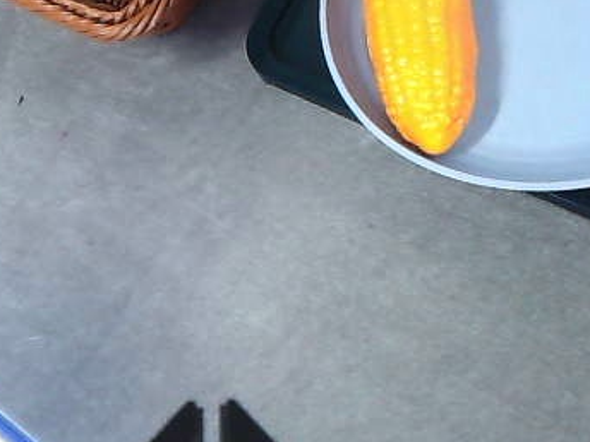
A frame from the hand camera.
<question>What is the direct line distance between the black tray @ (306, 60) and the surface at (326, 338) (centimeters)? Round it. Format: JSON</question>
<answer>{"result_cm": 14}</answer>
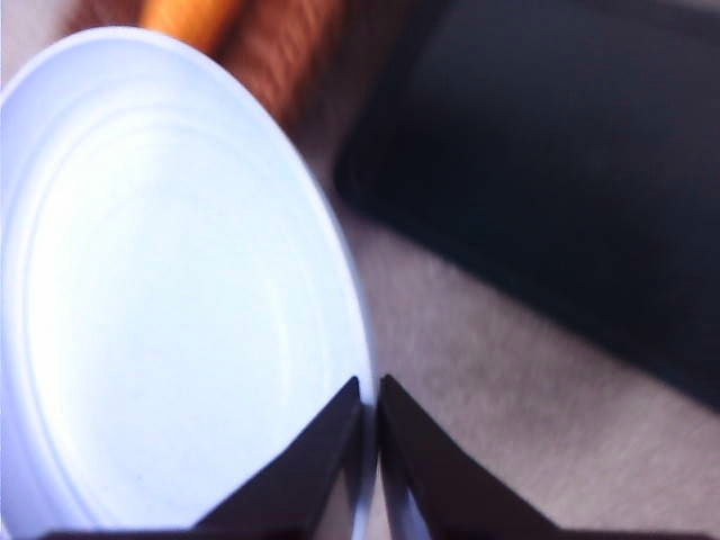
<question>What is the direct line distance between the surface at (164, 60) and the pale blue plate @ (169, 293) (centimeters)? Round it. Format: JSON</question>
<answer>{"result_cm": 8}</answer>
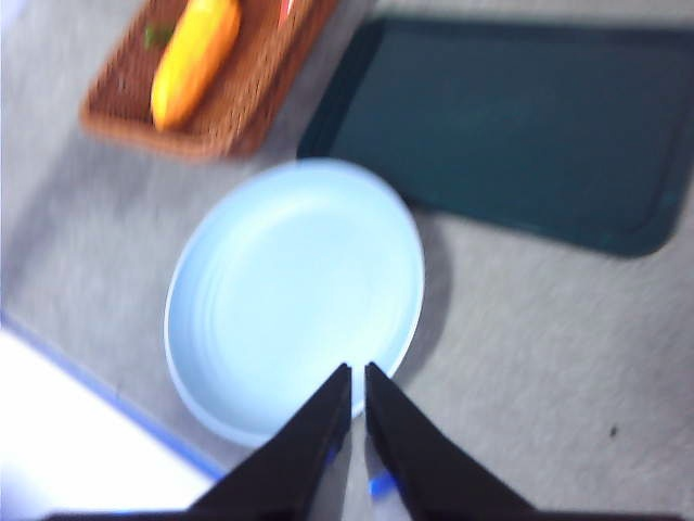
<question>What is the direct line distance between the plate @ (294, 294) and the corn @ (196, 60) (centimeters)? Round it. Format: JSON</question>
<answer>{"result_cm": 24}</answer>
